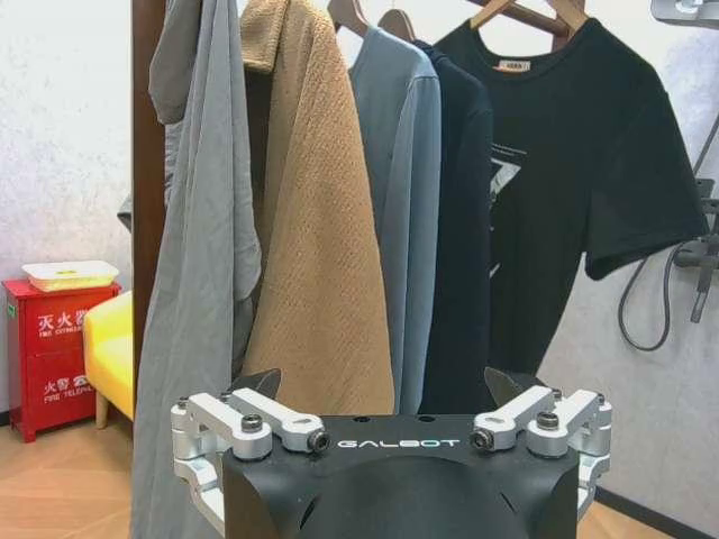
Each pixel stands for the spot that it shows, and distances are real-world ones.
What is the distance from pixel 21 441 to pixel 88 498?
0.401 meters

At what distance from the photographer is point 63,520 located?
1.120 meters

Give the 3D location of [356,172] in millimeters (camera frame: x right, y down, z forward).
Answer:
(5, -78, 343)

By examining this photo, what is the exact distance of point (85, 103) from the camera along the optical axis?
1470 millimetres

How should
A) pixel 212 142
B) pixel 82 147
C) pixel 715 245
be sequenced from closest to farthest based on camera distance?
pixel 212 142 < pixel 715 245 < pixel 82 147

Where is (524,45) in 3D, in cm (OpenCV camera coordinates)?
(56.3, -71.7, 131.5)

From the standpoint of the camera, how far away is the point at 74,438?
143.3 centimetres

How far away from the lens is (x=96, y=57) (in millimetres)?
1466

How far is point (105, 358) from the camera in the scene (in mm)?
1349

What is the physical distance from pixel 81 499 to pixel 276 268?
131.6cm

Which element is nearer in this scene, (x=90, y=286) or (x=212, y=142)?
(x=212, y=142)

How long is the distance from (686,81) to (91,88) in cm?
196.6

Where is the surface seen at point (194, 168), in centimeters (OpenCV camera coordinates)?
(-12.3, -7.6, 32.2)

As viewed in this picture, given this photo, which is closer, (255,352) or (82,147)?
(255,352)

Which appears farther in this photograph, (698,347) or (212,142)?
(698,347)

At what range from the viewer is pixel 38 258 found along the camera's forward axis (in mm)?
1438

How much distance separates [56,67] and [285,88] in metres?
1.485

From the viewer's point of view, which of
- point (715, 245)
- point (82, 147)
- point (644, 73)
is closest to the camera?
point (644, 73)

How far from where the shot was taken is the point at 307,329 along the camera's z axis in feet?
1.142

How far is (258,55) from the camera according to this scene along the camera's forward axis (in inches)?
15.39

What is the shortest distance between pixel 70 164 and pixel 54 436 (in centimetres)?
97.4

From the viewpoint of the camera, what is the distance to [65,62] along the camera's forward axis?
1.408 metres

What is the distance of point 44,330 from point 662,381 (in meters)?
2.013
